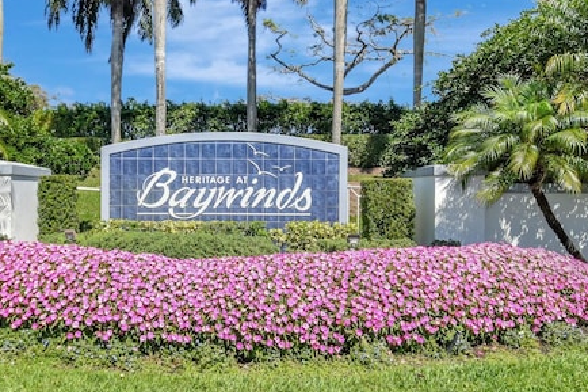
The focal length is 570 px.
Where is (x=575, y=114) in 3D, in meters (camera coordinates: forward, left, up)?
(9.12, -4.20, 1.21)

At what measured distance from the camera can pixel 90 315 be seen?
5.77 m

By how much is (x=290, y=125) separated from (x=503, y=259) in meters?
16.7

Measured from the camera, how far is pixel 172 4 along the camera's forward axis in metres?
25.5

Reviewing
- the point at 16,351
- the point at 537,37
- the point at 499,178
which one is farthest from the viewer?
the point at 537,37

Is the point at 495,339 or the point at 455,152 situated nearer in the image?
the point at 495,339

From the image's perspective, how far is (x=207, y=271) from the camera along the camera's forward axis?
6.38 metres

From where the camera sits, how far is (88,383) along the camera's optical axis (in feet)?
15.7

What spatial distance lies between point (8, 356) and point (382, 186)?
7666 mm

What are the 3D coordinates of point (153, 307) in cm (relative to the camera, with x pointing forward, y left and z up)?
(586, 147, -117)

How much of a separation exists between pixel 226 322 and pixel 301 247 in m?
5.40

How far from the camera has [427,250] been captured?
24.5 ft

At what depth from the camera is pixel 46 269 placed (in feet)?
20.4

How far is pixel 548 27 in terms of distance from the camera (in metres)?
10.5

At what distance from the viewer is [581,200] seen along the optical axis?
442 inches

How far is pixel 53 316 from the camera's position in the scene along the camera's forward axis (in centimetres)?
579

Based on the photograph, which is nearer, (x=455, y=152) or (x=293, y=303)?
(x=293, y=303)

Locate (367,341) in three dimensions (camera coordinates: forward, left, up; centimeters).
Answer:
(605, -76, -152)

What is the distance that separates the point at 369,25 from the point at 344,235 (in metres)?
17.4

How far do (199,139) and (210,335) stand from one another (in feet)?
22.6

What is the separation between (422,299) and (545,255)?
94.7 inches

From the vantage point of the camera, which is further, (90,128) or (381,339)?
(90,128)

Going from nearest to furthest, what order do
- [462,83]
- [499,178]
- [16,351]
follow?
[16,351]
[499,178]
[462,83]
